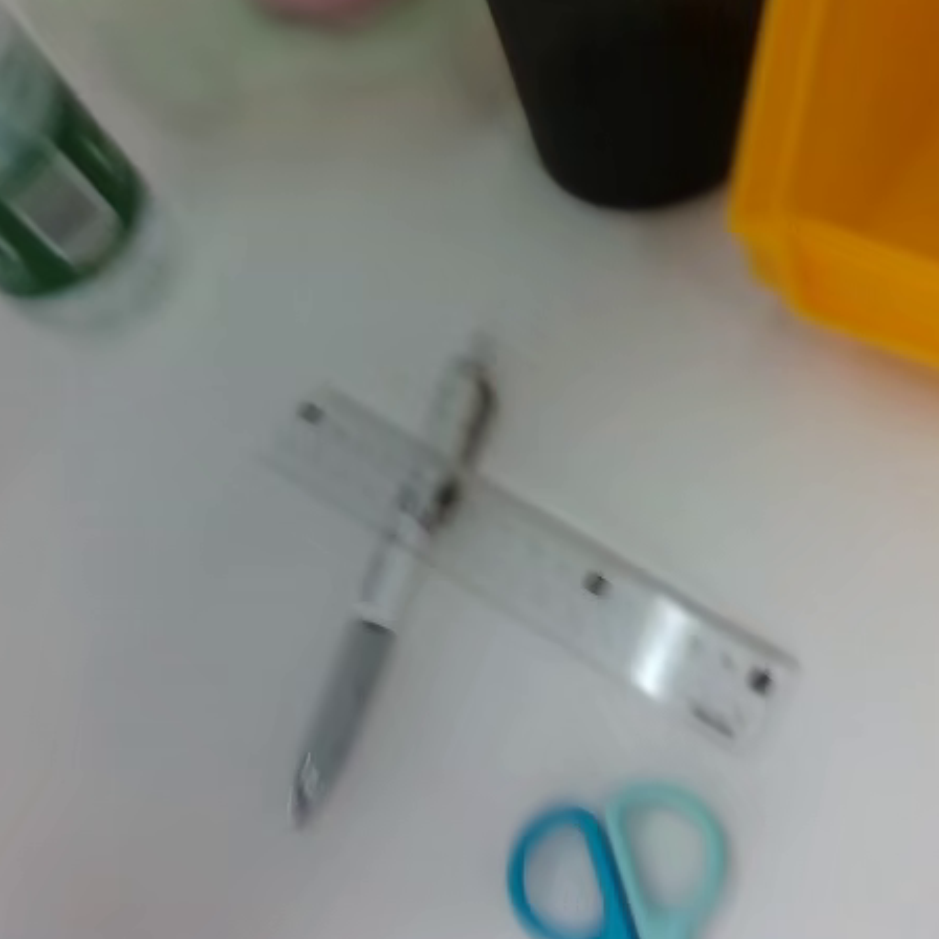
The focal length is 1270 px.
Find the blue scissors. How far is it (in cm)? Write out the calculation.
Location: (638, 937)
Edges: (508, 877), (726, 877)
Size in pixels = 726 - 508 = 218 px
Real size ≈ 5.2 cm
Depth = focal length × real size / size in pixels = 1270 × 5.2 / 218 = 30.3 cm
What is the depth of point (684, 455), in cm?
35.2
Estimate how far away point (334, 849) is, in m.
0.328
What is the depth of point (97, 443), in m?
0.401
